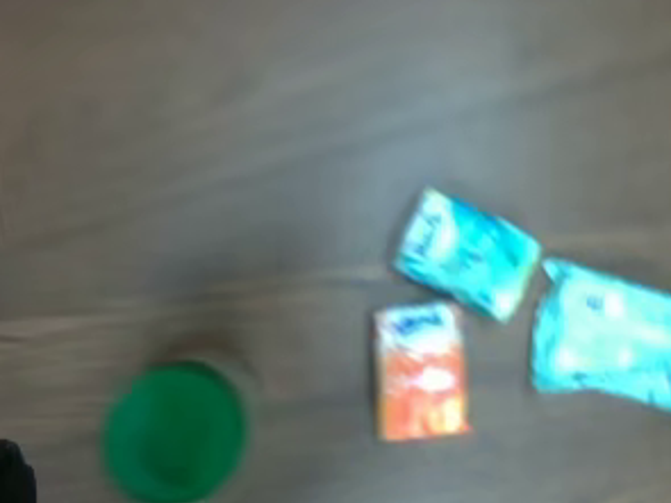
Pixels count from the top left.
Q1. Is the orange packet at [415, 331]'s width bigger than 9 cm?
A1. No.

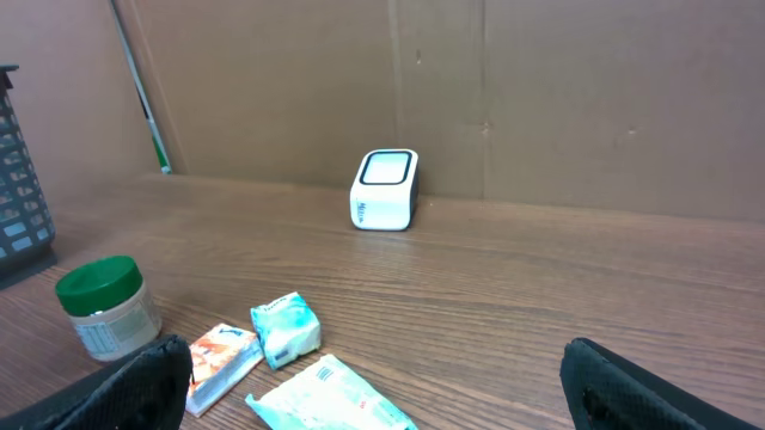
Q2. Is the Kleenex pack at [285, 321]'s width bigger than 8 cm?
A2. No.

